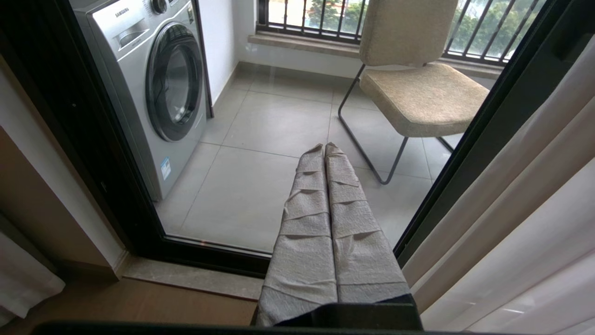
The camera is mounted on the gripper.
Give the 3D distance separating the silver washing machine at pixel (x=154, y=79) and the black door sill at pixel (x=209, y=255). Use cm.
About 67.7 cm.
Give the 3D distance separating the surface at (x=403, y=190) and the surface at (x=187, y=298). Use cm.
About 113.8 cm.
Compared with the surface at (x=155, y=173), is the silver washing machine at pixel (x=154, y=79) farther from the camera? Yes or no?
No.
